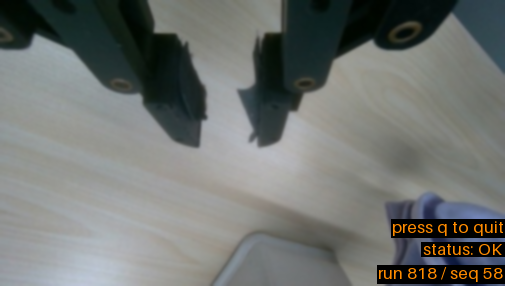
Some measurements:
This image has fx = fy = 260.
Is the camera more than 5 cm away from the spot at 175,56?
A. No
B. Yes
B. Yes
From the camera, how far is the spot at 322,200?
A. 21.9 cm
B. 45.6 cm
A. 21.9 cm
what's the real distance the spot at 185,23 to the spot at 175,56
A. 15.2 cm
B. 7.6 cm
B. 7.6 cm
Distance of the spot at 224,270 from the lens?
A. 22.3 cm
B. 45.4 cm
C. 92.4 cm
A. 22.3 cm
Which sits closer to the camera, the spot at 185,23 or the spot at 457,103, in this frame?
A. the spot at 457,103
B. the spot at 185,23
B. the spot at 185,23
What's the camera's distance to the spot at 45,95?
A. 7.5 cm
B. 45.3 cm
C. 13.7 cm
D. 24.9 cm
C. 13.7 cm
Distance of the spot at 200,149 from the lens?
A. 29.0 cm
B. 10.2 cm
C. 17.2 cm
C. 17.2 cm
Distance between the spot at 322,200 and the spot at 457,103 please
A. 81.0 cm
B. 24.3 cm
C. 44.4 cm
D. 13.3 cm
D. 13.3 cm
